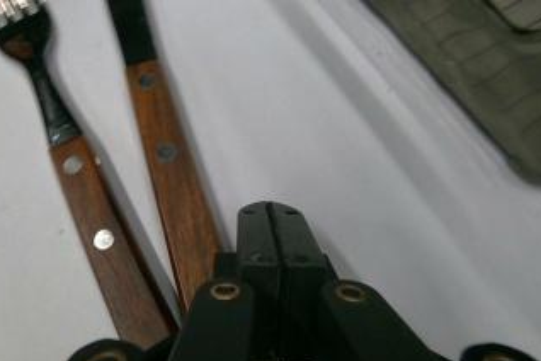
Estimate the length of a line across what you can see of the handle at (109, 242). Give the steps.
Actual size: about 1.4 cm
Opposite edges: (87, 253), (130, 232)
Size in pixels = sqrt((130 - 87)^2 + (253 - 232)^2) = 48 px
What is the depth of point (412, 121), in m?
0.122
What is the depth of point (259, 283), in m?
0.074
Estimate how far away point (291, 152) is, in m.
0.121
